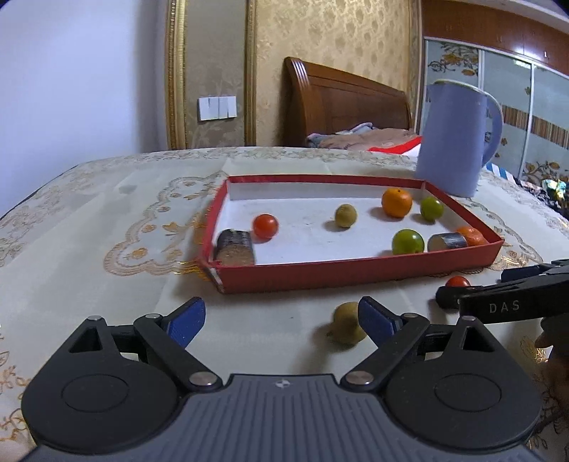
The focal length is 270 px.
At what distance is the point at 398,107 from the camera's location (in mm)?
2076

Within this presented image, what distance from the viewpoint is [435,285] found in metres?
0.22

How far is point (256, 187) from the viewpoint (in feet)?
1.17

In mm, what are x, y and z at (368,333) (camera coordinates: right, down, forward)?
(42, 47, 120)

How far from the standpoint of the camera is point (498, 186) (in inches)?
21.91

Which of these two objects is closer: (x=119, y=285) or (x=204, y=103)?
(x=119, y=285)

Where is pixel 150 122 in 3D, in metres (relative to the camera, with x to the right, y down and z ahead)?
(-0.486, -0.424, 0.833)

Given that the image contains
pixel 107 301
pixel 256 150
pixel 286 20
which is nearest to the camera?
pixel 107 301

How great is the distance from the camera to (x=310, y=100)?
1200 millimetres

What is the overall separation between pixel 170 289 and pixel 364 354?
157 millimetres

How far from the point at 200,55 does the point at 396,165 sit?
77.7 cm

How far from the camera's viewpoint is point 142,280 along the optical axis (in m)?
0.21

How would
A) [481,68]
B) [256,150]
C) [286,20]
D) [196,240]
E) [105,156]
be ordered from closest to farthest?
1. [196,240]
2. [256,150]
3. [105,156]
4. [286,20]
5. [481,68]

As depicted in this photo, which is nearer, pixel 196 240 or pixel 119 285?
pixel 119 285

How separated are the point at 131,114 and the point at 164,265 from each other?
2.686 feet

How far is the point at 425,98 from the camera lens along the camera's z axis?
2928 millimetres

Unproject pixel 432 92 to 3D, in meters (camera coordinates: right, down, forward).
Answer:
(0.303, -0.291, 0.417)

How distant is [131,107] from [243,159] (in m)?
0.57

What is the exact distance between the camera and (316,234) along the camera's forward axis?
0.956ft

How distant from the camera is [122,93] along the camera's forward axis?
2.306 ft

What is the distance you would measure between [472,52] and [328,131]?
3.01 m

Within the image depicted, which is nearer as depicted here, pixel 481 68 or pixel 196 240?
pixel 196 240

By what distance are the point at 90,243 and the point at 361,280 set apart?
0.30 metres
